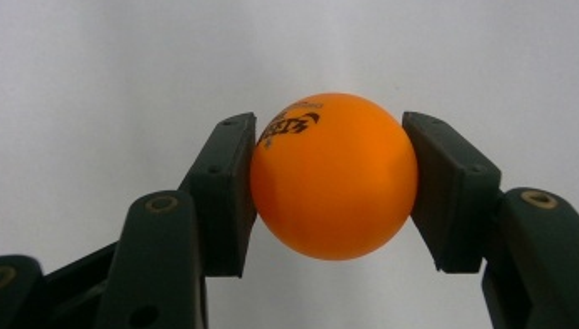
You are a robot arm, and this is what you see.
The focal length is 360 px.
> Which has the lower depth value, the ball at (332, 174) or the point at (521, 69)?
The ball at (332, 174).
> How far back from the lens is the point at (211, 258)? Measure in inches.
Approximately 3.1 in.
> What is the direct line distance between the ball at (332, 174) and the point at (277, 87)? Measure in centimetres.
Approximately 9.8 cm.
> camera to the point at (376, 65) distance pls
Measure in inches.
Approximately 6.6 in.
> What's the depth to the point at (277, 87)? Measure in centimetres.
Approximately 16.9 cm.
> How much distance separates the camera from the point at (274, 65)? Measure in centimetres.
Approximately 16.9 cm.
